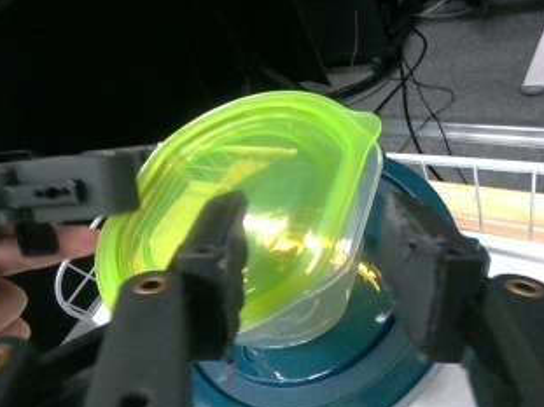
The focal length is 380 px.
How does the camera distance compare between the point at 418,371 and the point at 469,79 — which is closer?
the point at 418,371

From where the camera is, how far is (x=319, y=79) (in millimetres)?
1634

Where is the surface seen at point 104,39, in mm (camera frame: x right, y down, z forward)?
(-510, -500, 1156)

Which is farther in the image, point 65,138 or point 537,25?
point 537,25

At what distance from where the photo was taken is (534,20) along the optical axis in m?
1.477

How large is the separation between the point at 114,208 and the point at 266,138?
0.065m

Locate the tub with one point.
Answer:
[256,224]

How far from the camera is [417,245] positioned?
84mm

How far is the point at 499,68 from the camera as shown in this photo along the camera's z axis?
4.630 feet

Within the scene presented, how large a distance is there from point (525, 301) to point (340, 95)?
173.7 centimetres

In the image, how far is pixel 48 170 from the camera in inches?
5.33

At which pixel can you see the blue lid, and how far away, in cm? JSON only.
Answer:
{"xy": [317, 364], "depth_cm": 14.8}

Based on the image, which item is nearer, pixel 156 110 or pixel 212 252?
pixel 212 252

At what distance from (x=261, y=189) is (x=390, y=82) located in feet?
5.473

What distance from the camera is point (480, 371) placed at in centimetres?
7.0

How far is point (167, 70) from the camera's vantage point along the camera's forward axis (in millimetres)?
1345

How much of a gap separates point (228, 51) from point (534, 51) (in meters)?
1.143

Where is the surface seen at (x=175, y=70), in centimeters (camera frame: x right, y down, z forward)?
(-34.6, -47.9, 137.0)

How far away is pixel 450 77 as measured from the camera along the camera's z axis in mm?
1496
